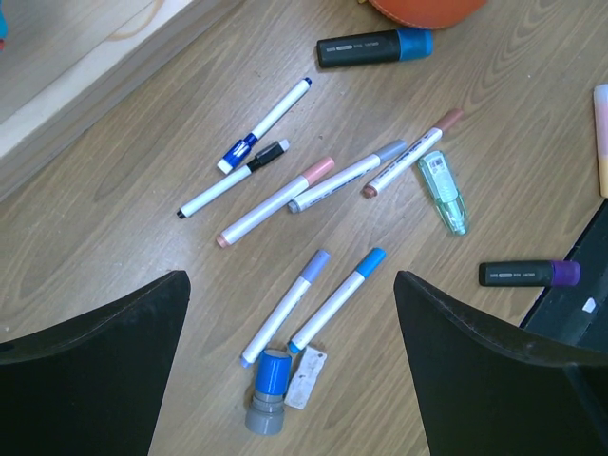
Should the hand be moved left or right to match up with the blue cap at (376, 256)? Tell me briefly. -> Right!
closest to fingertips? the small white block at (313, 360) / the pink-capped pen at (250, 220)
Tell me briefly. -> The pink-capped pen is the closer one.
what is distance of the blue cap at (376, 256) to the camera
Tell me briefly. -> I'd say 34.2 centimeters.
